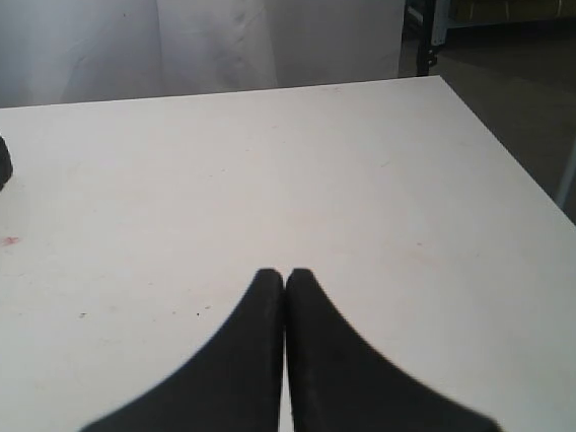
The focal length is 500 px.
### How far into the scene is the point at (538, 142), counting from the camera? Use centimetres.
about 209.3 centimeters

### How much distance separates the camera from the point at (245, 25)? Use centimetres.
about 76.0 centimeters

### What is the distance between the camera and the point at (15, 325)? Use centimetres.
about 35.3 centimeters

